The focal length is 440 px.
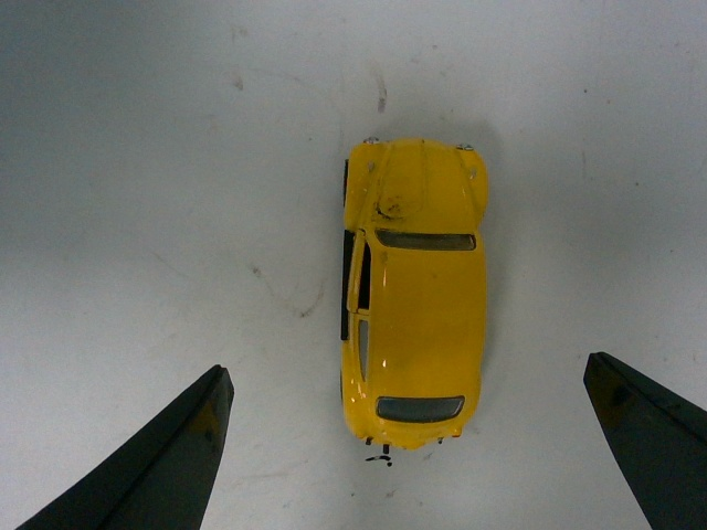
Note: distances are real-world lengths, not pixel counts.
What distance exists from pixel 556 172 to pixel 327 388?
0.383 ft

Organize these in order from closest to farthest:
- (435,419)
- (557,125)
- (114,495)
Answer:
(114,495) → (435,419) → (557,125)

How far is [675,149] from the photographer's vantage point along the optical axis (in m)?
0.171

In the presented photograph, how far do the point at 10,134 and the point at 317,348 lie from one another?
126 mm

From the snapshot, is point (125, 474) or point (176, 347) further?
point (176, 347)

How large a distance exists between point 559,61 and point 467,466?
0.157 m

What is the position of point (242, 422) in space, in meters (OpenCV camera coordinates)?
(-0.039, 0.053, 0.154)

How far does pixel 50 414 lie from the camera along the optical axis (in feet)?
0.484

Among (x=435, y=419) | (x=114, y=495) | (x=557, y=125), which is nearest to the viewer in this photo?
(x=114, y=495)

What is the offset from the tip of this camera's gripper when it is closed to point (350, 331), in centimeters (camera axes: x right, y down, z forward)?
(-0.9, -0.4, 3.5)

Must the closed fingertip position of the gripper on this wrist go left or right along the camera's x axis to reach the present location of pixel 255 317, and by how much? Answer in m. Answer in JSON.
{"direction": "left", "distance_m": 0.042}

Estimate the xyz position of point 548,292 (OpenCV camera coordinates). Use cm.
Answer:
(7.3, 0.8, 16.5)

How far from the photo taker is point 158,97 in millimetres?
150

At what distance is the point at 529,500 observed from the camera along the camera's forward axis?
0.165 metres

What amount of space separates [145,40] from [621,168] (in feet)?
0.591

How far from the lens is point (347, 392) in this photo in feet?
0.443

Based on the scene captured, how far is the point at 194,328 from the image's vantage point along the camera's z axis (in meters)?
0.151

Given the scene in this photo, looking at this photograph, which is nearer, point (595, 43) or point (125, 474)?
point (125, 474)

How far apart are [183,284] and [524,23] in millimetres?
157

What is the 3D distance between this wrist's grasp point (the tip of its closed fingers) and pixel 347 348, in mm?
40

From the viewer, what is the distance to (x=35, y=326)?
0.483 ft

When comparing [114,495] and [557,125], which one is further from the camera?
[557,125]

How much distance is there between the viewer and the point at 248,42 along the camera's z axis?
15.3 cm

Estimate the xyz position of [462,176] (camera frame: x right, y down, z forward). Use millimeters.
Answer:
(33, -29, 133)

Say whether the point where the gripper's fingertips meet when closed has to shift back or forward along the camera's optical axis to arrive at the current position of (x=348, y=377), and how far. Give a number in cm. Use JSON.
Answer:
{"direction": "forward", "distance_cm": 3.4}

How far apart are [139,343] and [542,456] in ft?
0.502

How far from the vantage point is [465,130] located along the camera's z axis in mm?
161
